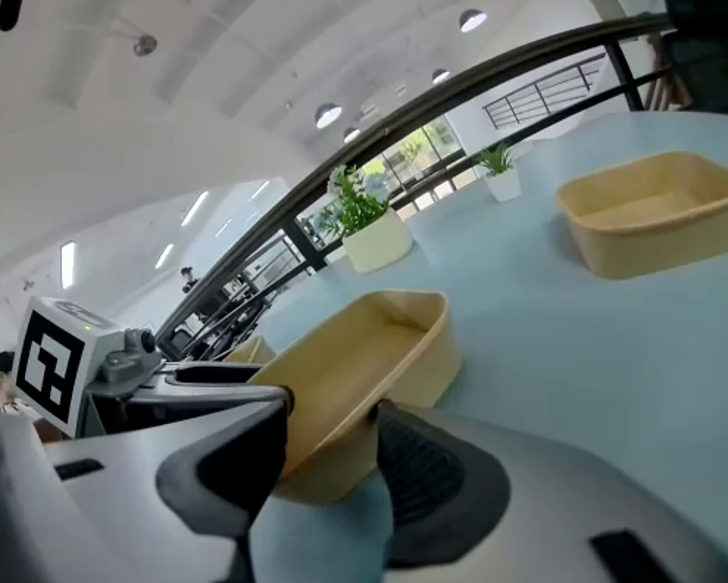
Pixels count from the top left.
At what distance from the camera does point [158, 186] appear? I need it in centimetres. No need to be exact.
Roughly 158 cm.
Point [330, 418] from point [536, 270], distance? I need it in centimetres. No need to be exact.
Roughly 21 cm.
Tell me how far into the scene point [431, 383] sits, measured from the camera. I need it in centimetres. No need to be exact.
Roughly 12 cm.
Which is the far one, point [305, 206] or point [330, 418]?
Point [305, 206].
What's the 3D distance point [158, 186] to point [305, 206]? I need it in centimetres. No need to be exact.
Roughly 222 cm.
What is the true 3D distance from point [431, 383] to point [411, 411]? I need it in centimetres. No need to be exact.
Roughly 4 cm.
